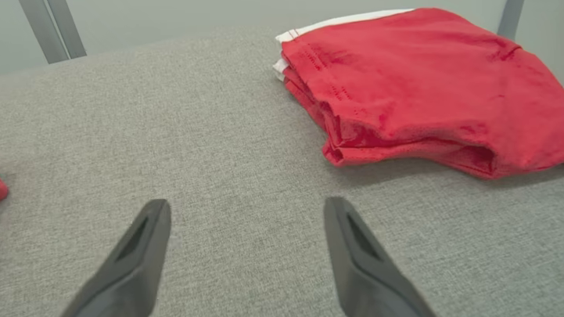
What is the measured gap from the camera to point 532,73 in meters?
0.27

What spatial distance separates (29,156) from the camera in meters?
0.25

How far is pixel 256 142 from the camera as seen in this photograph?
25.9cm

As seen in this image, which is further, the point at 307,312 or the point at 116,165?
the point at 116,165

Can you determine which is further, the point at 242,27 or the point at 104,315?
the point at 242,27

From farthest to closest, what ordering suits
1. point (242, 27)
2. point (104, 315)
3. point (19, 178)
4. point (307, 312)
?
point (242, 27), point (19, 178), point (307, 312), point (104, 315)

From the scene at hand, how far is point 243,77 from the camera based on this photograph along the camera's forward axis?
33.4 cm

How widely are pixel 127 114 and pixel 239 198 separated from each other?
0.439ft

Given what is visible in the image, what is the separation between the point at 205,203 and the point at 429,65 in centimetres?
16.6

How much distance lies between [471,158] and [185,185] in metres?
0.17

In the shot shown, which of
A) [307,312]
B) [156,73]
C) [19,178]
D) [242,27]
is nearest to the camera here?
[307,312]

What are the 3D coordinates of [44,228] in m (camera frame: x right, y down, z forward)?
(-0.135, 0.040, 0.202)

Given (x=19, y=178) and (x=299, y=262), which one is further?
(x=19, y=178)

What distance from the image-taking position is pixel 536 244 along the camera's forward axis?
20.3 centimetres

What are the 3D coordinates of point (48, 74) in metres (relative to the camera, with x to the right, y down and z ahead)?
(-0.241, -0.087, 0.372)

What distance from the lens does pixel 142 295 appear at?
7.9cm

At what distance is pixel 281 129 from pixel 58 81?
0.24m

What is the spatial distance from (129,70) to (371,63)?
232mm

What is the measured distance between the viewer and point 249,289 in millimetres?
179

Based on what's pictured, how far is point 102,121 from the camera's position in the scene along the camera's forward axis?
0.931 ft

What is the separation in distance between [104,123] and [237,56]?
147mm

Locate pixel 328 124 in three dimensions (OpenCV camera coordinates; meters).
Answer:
(0.026, -0.020, 0.231)

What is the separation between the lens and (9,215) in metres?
0.21
